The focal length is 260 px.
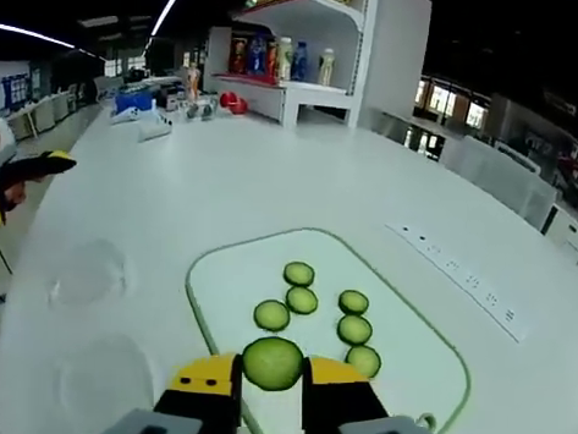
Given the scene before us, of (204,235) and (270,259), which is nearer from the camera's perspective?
(270,259)

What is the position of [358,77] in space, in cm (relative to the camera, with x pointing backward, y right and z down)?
(-95.0, 29.9, -59.0)

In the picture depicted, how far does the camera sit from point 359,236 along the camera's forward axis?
1.183ft

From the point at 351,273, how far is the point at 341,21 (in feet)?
3.41

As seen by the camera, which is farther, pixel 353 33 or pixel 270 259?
pixel 353 33

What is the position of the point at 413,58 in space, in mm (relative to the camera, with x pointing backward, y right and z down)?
(-2416, 1523, -1930)

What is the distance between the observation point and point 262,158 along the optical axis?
0.57 m

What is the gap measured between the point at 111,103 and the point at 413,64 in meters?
3.14

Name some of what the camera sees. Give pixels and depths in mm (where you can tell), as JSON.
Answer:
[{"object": "white table", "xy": [234, 199], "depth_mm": 400}, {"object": "glass cutting board", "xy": [423, 391]}]

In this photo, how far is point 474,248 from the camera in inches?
15.04

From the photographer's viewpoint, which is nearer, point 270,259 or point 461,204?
point 270,259

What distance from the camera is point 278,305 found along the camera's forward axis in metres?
0.23

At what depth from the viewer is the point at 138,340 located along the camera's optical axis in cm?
17.8

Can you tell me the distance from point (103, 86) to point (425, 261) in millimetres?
6411

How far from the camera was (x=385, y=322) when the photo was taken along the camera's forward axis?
231 millimetres

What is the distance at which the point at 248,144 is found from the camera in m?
0.65

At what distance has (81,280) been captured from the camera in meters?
0.21

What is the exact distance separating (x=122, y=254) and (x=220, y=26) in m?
6.80
